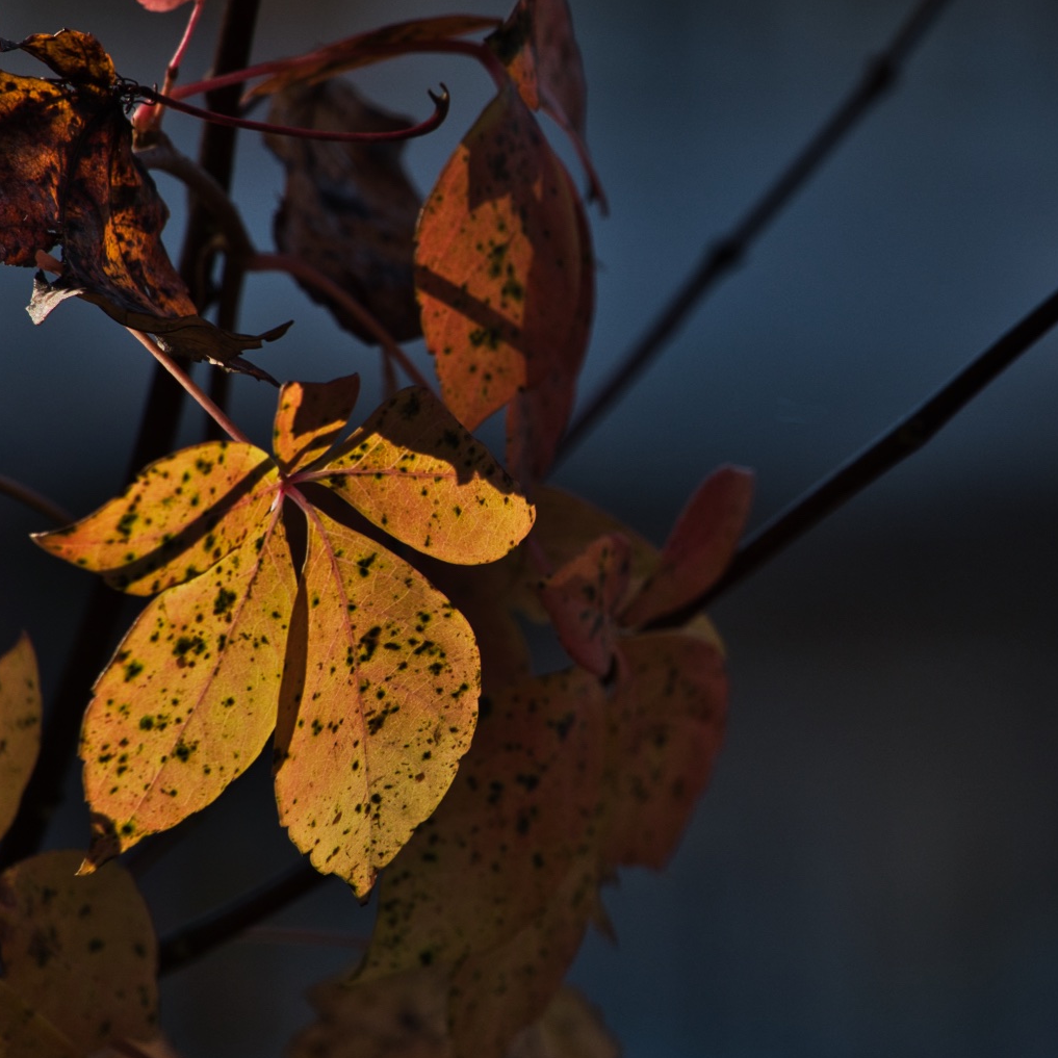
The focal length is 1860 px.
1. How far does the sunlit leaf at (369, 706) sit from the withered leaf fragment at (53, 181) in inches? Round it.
3 inches
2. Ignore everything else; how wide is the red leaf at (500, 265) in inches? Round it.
1 inch
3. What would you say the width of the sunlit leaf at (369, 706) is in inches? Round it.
1 inch
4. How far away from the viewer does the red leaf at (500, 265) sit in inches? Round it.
11 inches
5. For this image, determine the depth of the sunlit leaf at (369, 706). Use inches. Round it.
10 inches
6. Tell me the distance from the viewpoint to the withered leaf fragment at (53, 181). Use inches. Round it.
9 inches
